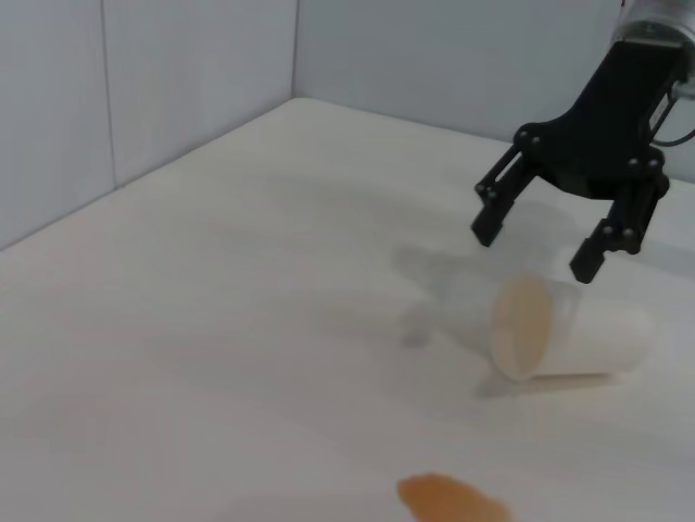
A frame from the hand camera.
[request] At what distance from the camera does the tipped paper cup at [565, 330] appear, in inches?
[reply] 16.4 inches
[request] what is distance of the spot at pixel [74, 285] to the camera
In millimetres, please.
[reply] 476 millimetres
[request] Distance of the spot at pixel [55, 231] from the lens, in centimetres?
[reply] 53.6 centimetres
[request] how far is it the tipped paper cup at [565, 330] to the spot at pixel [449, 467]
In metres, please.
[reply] 0.116 metres
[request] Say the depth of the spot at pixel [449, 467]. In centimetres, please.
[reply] 37.2 centimetres
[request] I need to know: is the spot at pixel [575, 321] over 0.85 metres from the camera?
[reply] no
